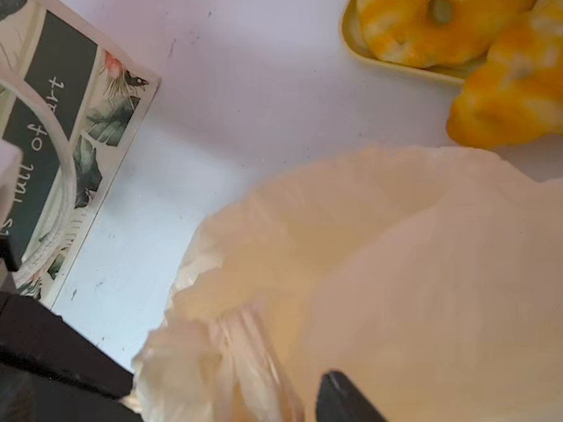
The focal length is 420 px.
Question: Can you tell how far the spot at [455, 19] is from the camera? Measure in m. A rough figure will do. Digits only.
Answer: 0.31

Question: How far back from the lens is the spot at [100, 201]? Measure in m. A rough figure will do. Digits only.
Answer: 0.40

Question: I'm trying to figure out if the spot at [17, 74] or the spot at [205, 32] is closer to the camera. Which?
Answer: spot at [17, 74]

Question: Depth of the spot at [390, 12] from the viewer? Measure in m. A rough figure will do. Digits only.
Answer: 0.31

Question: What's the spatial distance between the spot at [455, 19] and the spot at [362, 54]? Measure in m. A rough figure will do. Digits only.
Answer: 0.06

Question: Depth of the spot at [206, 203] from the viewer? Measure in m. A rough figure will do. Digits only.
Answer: 0.37

